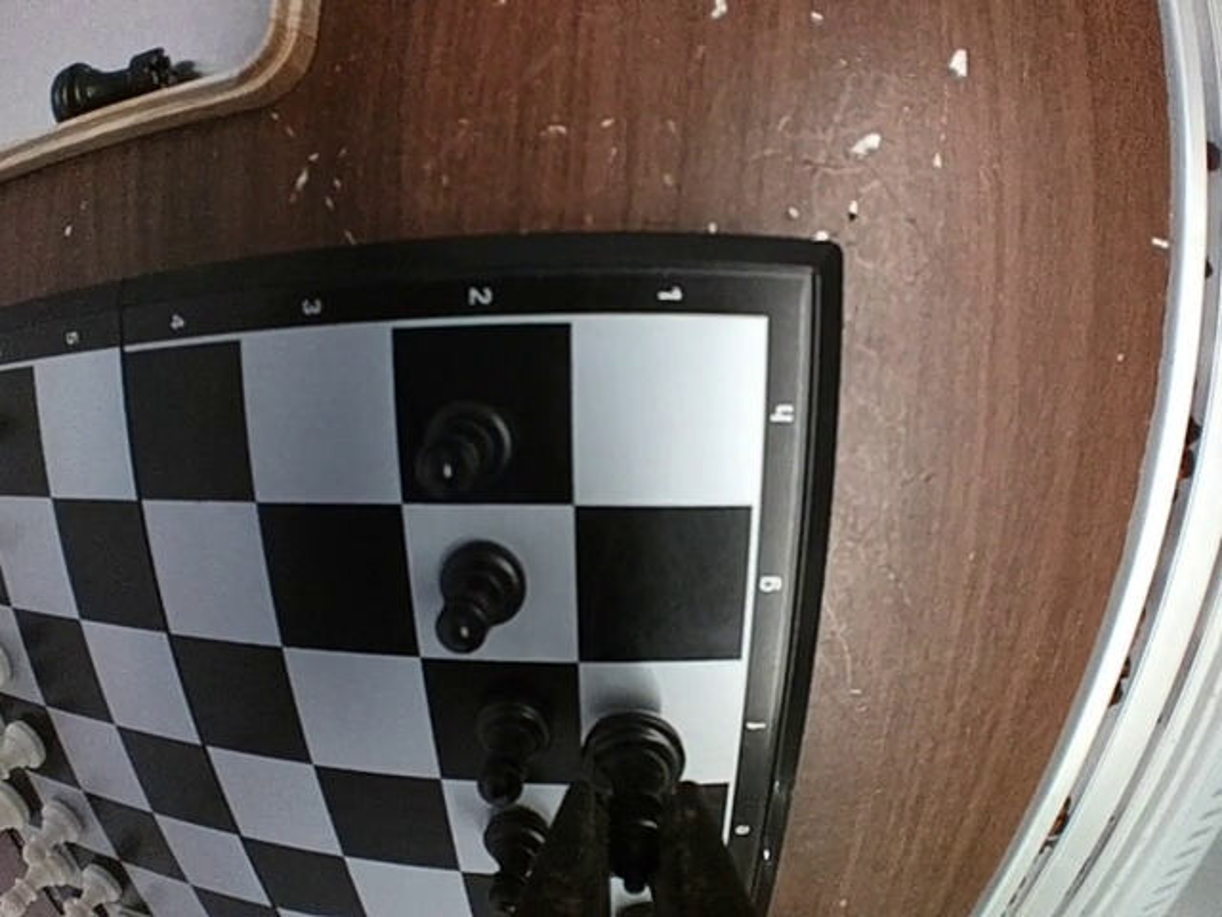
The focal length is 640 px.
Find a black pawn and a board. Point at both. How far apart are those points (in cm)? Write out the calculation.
Black pawn: pixel (482, 574), depth: about 10.8 cm
Board: pixel (252, 707), depth: about 12.3 cm
Gap across the image: about 7.0 cm
Depth gap = 12.3 - 10.8 = 1.5 cm
Total distance = sqrt(gap across the image^2 + depth gap^2) = sqrt(7.0^2 + 1.5^2) = 7.2 cm
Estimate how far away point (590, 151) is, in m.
0.11
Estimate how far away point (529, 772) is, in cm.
12.6
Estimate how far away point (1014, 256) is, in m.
0.12
